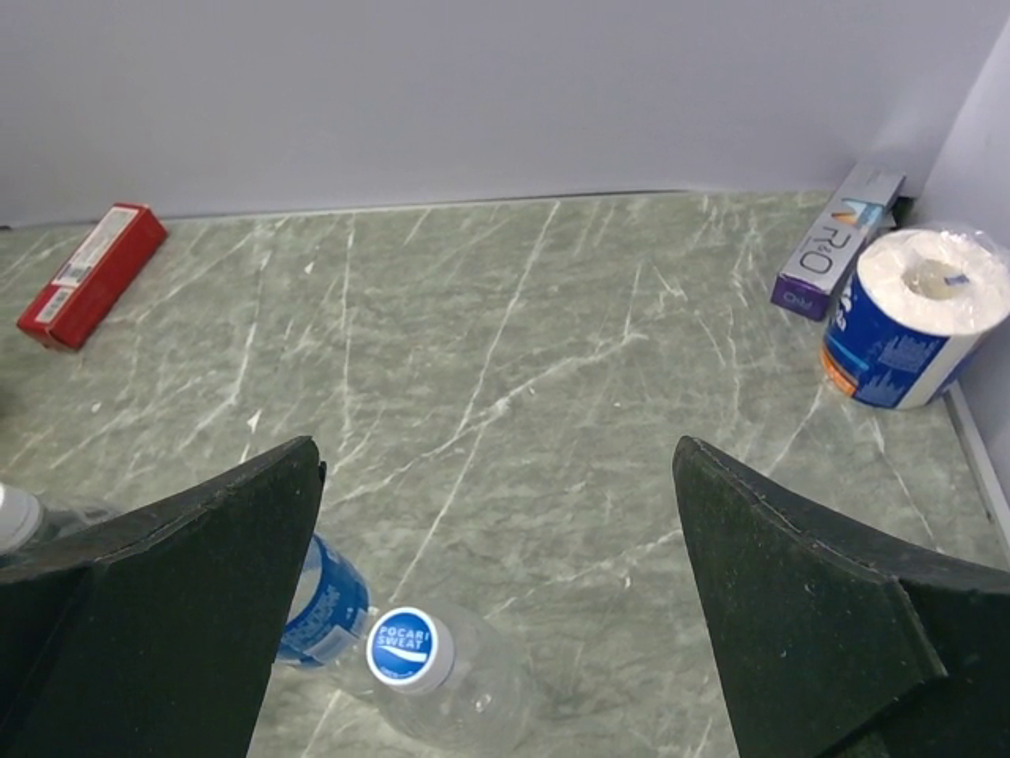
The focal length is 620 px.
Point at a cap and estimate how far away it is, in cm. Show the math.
Location: (412, 651)
Edges: (371, 632), (451, 671)
Apparent size = √((451 - 371)² + (671 - 632)²) = 89 px
Real size ≈ 3.5 cm
Distance from the camera = focal length × real size / apparent size = 620 × 3.5 / 89 = 24.4 cm
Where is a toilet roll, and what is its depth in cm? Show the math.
Location: (927, 291)
Edges: (857, 265), (968, 359)
Apparent size = √((968 - 857)² + (359 - 265)²) = 145 px
Real size ≈ 10.2 cm
Distance from the camera = focal length × real size / apparent size = 620 × 10.2 / 145 = 43.6 cm
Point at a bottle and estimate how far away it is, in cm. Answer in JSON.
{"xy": [444, 678], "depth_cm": 24.8}
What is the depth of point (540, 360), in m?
0.58
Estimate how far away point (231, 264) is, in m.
0.71
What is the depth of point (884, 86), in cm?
56.7
